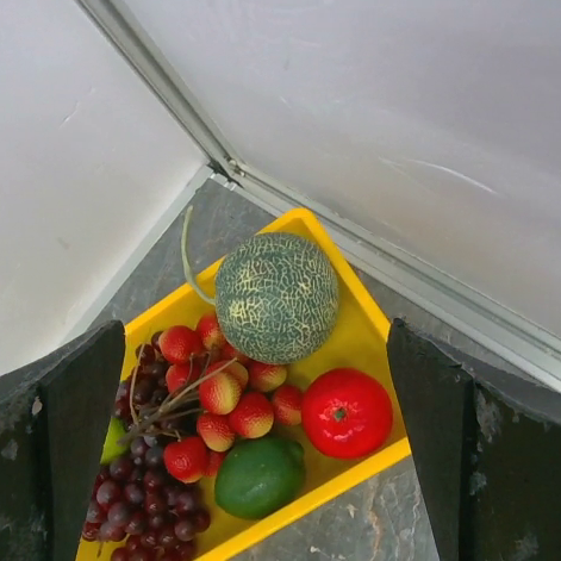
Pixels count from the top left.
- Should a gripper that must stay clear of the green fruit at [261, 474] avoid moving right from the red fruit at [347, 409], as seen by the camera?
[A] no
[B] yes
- [A]
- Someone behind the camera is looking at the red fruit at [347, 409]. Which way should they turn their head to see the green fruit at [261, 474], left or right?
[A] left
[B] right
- [A]
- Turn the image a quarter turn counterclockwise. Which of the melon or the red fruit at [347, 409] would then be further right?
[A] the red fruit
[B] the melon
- [A]
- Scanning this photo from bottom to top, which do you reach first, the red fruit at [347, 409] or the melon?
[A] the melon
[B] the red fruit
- [B]
